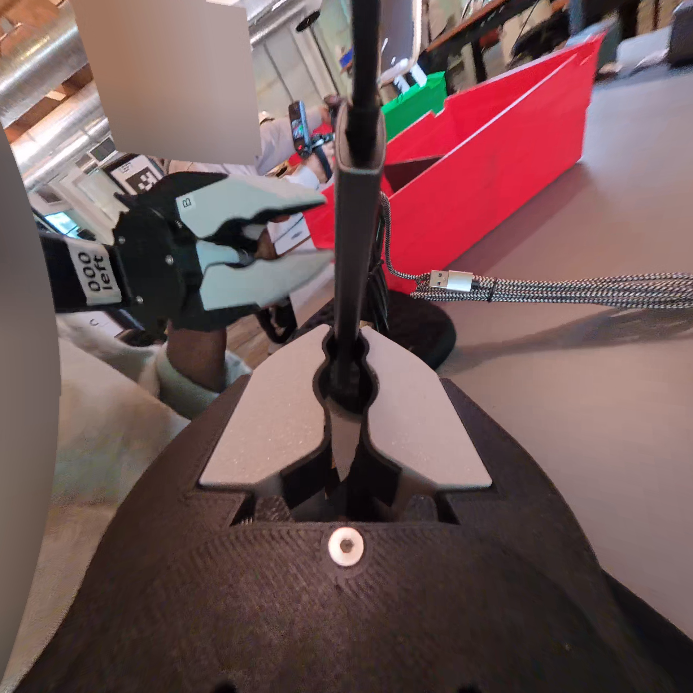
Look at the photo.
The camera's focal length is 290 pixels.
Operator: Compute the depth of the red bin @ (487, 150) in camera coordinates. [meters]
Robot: 0.269m
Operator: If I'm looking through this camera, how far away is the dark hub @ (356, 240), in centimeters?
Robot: 7.3cm
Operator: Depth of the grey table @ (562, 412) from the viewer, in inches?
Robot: 6.6in
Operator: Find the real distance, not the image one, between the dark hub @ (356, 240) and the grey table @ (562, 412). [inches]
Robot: 6.5in
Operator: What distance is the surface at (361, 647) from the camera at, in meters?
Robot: 0.040m
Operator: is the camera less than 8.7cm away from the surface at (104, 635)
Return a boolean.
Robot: True
